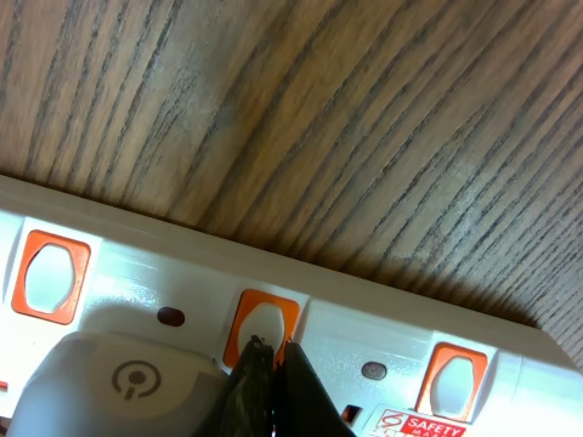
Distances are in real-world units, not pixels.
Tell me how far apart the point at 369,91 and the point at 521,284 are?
0.08 m

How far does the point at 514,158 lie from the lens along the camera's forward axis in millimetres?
108

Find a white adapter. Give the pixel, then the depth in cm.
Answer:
(126,382), 7.8 cm

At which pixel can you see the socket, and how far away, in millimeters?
(383, 318), 105 millimeters

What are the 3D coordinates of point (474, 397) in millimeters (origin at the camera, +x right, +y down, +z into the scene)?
(50, 50, 110)

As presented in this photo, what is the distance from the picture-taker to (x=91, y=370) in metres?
0.08

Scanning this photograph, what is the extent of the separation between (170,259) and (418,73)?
0.08m

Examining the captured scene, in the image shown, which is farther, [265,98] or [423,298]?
[423,298]

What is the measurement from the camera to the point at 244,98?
10.2 cm

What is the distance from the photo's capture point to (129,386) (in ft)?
0.25

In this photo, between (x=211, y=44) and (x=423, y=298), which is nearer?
(x=211, y=44)

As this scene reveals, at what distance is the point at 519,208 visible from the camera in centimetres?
11.4

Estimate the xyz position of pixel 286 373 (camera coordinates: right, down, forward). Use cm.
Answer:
(-0.1, 3.0, 7.6)

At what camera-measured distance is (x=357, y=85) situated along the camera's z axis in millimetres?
100

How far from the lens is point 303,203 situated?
0.11 metres

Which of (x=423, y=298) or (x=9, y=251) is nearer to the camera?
(x=9, y=251)

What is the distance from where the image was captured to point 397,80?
10.0 centimetres

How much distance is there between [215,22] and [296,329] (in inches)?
3.12

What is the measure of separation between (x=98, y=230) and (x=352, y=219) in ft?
0.23
